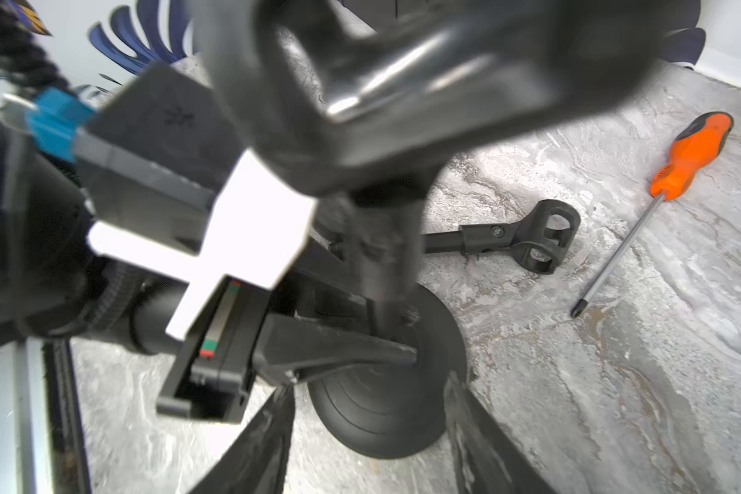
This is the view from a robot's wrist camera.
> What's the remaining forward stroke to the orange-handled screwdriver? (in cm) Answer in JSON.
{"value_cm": 20.3}
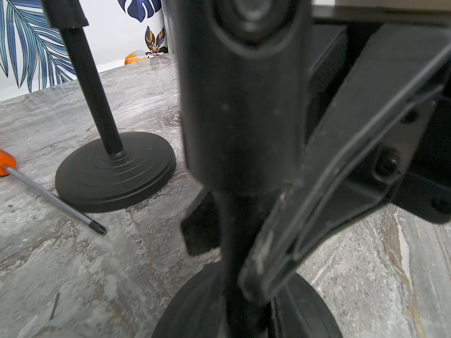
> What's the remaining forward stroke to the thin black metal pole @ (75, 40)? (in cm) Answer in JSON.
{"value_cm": 12.4}
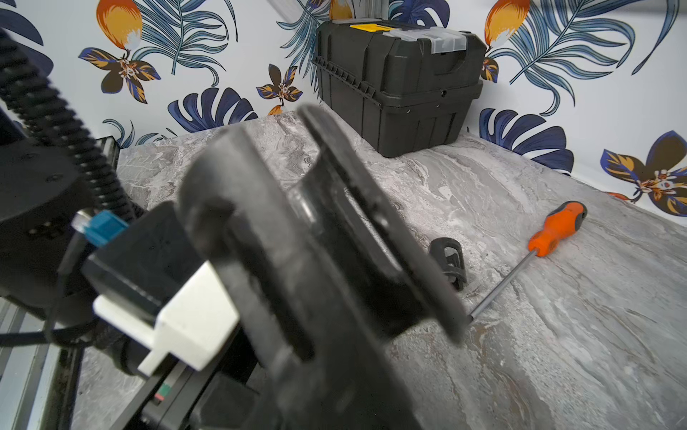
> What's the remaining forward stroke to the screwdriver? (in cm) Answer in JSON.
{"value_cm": 21.1}
